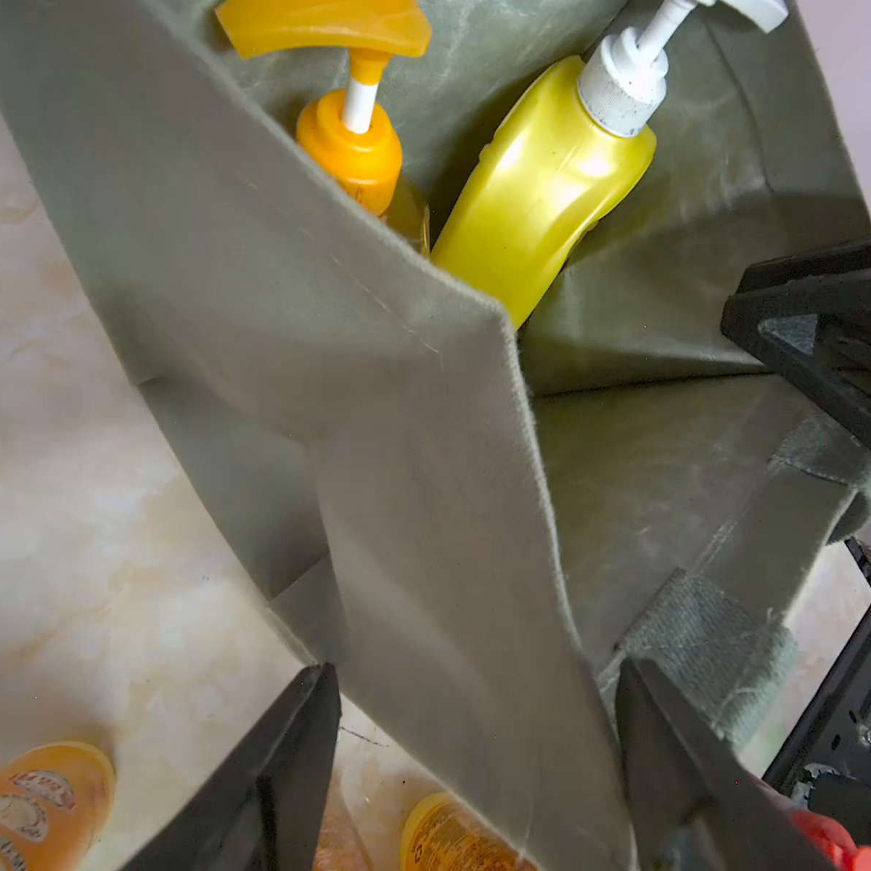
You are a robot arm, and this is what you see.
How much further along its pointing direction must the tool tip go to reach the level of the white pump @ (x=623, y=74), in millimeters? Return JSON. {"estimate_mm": 177}
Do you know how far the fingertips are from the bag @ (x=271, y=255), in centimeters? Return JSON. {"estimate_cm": 9}
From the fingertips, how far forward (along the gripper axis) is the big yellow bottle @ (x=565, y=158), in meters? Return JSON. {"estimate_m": 0.19}
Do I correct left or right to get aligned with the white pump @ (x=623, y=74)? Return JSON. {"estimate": "right"}
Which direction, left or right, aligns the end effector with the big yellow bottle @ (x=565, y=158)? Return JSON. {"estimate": "right"}
